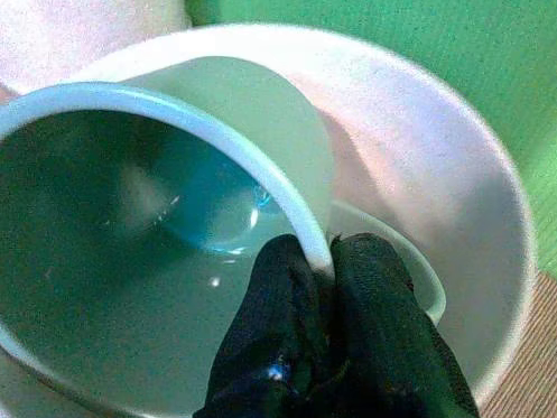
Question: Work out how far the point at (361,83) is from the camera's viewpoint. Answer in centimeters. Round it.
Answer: 18

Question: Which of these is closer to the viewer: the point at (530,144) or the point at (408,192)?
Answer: point at (530,144)

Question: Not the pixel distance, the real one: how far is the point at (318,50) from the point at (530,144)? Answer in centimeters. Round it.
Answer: 8

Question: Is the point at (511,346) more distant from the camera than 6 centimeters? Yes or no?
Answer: Yes.

